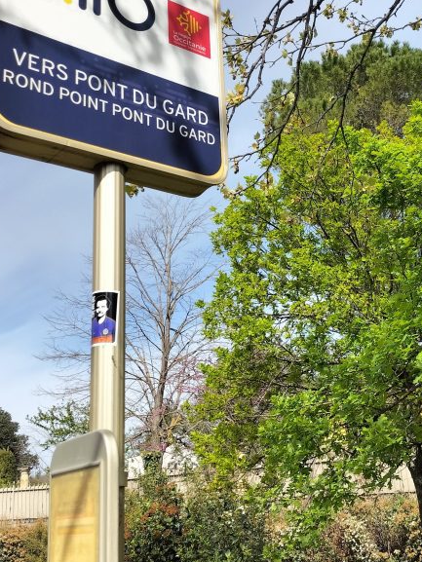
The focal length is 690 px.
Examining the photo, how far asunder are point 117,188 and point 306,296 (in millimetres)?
7750

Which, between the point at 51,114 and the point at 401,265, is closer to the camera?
the point at 51,114

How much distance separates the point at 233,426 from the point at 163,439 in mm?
10484

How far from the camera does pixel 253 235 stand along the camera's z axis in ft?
33.1

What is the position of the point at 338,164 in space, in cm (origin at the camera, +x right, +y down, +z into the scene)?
(184, -169, 979)

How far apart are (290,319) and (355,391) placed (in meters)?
3.19

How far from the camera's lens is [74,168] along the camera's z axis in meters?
1.89

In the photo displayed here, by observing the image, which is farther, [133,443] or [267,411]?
[133,443]

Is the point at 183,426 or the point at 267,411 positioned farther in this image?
the point at 183,426

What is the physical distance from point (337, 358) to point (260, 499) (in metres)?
1.88

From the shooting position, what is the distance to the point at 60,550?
1.55m

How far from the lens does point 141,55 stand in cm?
195

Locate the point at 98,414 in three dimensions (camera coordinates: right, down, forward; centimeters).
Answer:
(-25, 30, 162)

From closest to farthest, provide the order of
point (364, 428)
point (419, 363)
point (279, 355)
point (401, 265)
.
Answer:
point (419, 363), point (364, 428), point (401, 265), point (279, 355)

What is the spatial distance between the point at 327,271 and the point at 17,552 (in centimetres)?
1301

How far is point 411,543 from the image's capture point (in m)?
13.9

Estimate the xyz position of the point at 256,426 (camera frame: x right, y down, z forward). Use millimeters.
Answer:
(622, 1930, 9473)

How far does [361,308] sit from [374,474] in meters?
2.77

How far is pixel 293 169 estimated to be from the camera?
9.97 m

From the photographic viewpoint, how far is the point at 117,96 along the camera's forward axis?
1867mm

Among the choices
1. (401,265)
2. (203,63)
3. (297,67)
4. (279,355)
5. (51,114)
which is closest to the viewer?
(51,114)

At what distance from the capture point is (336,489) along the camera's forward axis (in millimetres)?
6697

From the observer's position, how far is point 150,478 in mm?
9342
